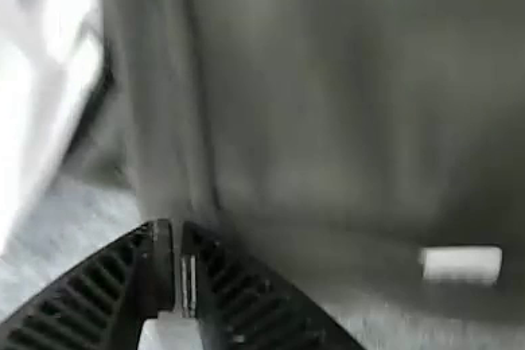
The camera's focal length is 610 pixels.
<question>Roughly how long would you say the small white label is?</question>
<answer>1.7 cm.</answer>
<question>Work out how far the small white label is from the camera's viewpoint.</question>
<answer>13.9 cm.</answer>
